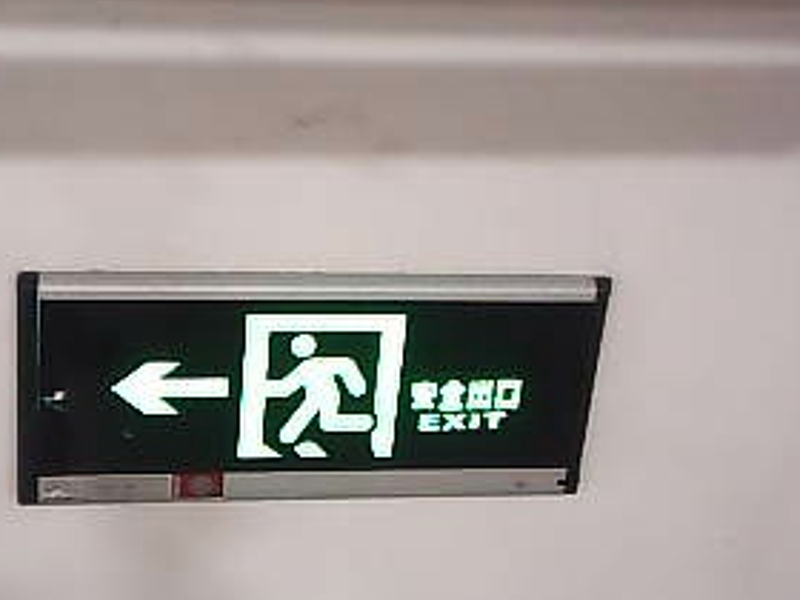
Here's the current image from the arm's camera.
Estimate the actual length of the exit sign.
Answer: 36.5 centimetres
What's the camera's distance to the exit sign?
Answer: 85.0 centimetres
